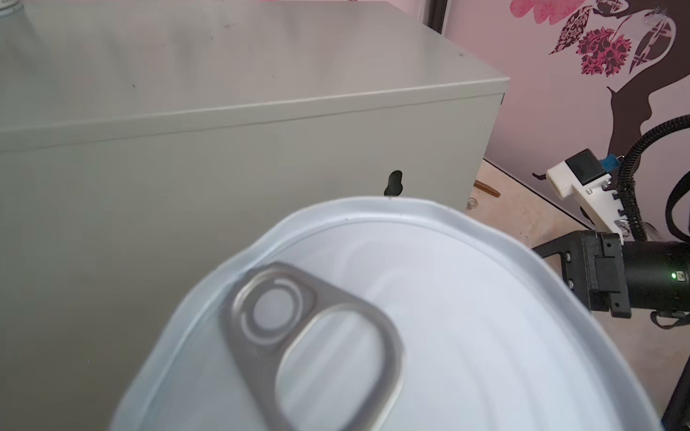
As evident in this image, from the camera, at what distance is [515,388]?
76 mm

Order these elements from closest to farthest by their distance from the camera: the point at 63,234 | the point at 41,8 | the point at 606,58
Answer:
the point at 63,234, the point at 41,8, the point at 606,58

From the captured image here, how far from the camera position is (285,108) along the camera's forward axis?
0.530 ft

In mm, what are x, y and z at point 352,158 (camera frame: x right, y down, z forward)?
(5, -34, 195)

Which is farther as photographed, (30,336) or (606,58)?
(606,58)

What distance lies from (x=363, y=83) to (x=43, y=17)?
0.779 feet

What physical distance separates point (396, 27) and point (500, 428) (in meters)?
0.266

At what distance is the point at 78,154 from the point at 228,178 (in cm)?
6.2

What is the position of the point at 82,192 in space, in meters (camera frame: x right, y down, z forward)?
(-0.122, -0.012, 0.161)

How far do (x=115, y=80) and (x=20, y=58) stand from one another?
6.2 cm

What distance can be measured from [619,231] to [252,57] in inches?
14.52

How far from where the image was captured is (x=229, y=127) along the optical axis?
0.160m

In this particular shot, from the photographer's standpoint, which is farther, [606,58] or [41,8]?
[606,58]

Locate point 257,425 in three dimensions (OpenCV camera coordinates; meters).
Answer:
(-0.026, 0.059, 0.108)

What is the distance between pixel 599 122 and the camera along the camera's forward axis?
0.557 metres

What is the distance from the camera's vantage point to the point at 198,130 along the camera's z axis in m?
0.156

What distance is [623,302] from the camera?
251mm

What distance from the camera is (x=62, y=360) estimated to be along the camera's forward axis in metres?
0.232

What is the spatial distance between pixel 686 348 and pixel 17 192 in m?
0.722

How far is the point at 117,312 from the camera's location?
0.718ft

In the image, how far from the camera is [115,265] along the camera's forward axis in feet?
0.637

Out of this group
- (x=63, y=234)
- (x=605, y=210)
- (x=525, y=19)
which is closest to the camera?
(x=63, y=234)

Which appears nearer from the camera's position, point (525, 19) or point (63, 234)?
point (63, 234)
